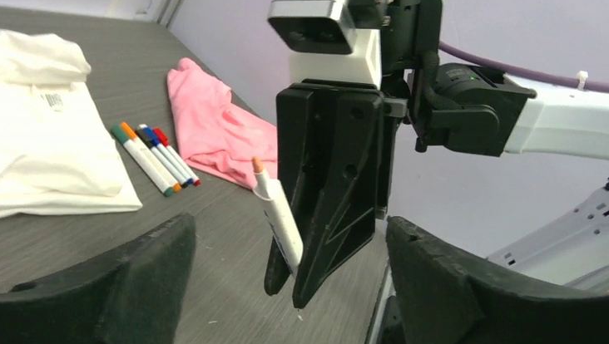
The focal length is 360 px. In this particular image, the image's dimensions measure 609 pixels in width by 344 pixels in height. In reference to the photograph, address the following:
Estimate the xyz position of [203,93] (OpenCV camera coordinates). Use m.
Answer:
(-0.172, -0.133, 0.608)

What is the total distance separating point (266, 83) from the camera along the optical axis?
786 mm

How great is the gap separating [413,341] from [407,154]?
64.7cm

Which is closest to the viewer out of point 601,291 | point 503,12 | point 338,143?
point 338,143

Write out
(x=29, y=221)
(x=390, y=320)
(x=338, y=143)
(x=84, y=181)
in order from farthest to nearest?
1. (x=390, y=320)
2. (x=84, y=181)
3. (x=29, y=221)
4. (x=338, y=143)

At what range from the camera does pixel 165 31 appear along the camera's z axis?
78.3 cm

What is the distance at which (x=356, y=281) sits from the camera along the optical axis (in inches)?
22.98

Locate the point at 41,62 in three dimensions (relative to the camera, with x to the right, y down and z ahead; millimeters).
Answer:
(-299, -124, 399)

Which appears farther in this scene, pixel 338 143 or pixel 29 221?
pixel 29 221

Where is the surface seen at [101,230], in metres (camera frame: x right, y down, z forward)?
(-0.209, 0.060, 0.362)

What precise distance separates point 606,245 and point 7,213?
0.57 meters

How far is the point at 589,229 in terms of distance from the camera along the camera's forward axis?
371 millimetres

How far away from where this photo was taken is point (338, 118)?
0.20 m

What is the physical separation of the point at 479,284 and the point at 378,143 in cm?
14.1

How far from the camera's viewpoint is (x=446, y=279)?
0.09 m

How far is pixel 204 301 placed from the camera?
1.249ft

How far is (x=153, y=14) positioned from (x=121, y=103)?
1.218 ft

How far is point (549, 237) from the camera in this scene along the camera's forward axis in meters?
0.40

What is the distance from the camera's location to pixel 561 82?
305 millimetres

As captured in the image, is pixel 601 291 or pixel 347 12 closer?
pixel 347 12

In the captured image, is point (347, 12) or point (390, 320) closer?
point (347, 12)

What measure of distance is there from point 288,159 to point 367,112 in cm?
5.5

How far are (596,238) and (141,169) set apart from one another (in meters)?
0.52
